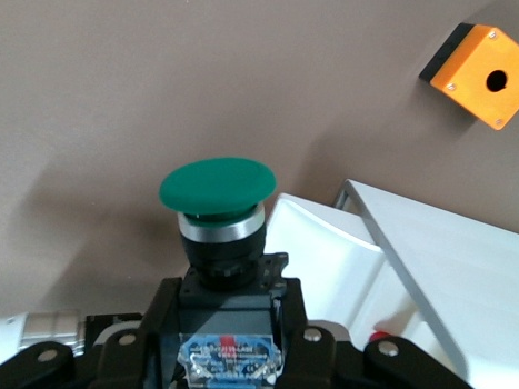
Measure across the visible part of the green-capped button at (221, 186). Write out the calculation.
Real span ≈ 3.8 cm
Opposite edges: (160, 191), (275, 182)
Span in pixels = √((275 - 160)² + (191 - 182)²) = 115 px
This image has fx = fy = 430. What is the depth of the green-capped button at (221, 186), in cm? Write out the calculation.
Depth = focal length · real span / span in pixels = 430 · 3.8 / 115 = 14.2 cm
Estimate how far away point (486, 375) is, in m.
0.24
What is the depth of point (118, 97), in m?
0.46
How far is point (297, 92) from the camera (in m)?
0.47
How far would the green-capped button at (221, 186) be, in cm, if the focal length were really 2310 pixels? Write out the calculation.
Depth = focal length · real span / span in pixels = 2310 · 3.8 / 115 = 76.3 cm
